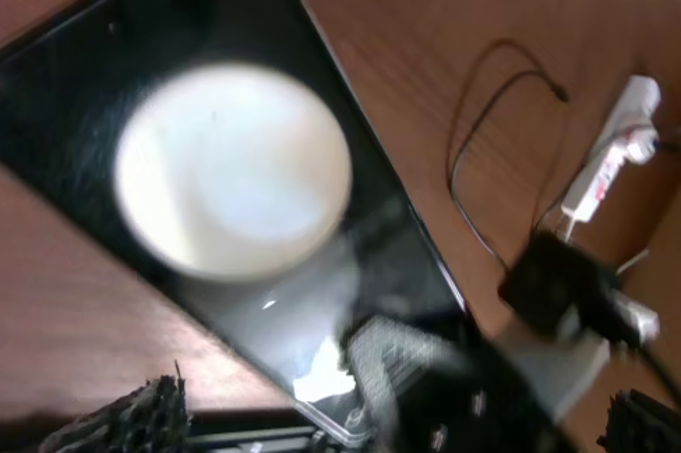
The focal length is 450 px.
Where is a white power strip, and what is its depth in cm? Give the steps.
Pixel: (625, 140)
Edge pixels: (583, 222), (658, 85)
Size in pixels = sqrt((658 - 583)^2 + (222 - 85)^2) = 156 px
Actual size: about 20.8 cm
Depth = focal length * actual size / size in pixels = 450 * 20.8 / 156 = 60.0 cm
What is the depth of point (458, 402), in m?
0.174
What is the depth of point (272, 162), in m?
0.112
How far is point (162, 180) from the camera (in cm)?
10.5
